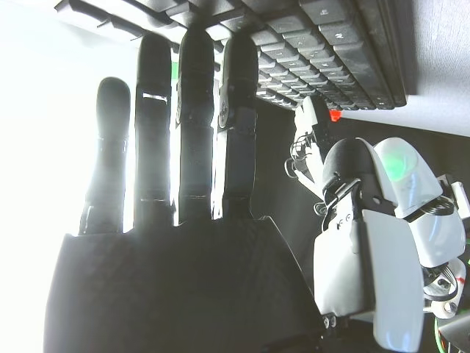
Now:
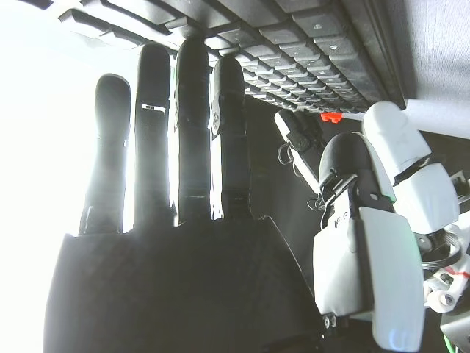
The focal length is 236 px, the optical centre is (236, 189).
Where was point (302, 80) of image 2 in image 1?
[304, 74]
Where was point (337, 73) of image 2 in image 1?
[340, 65]
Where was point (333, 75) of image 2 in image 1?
[335, 67]
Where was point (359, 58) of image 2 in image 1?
[364, 48]
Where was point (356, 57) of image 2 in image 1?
[361, 47]
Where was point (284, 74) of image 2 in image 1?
[286, 67]
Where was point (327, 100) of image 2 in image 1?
[327, 96]
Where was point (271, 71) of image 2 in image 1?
[273, 64]
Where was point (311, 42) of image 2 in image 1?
[316, 30]
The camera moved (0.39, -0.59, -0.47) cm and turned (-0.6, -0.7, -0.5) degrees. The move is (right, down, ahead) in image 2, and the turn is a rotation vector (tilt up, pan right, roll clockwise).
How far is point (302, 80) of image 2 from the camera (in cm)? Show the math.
Same point in image 1: (304, 74)
Lens distortion: small
Without the rotation = (304, 74) rotated by (0.6, 0.7, 0.5) degrees = (309, 71)
Disparity in y = 71 - 80 = -9 px, too small to triangulate
Depth ≈ 19.2 cm
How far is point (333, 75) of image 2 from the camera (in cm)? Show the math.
Same point in image 1: (335, 67)
Lens distortion: small
Without the rotation = (335, 67) rotated by (0.6, 0.7, 0.5) degrees = (340, 64)
Disparity in y = 64 - 75 = -11 px
Pixels from centre = 64 - 189 = -125 px
Depth = (focal length * move down - pixels from centre * move ahead) / disparity = (236 * (-0.59) - (-125) * (-0.47)) / (-11) = (-139.24 - 58.75) / (-11) = -197.99 / (-11) = 18.0 cm
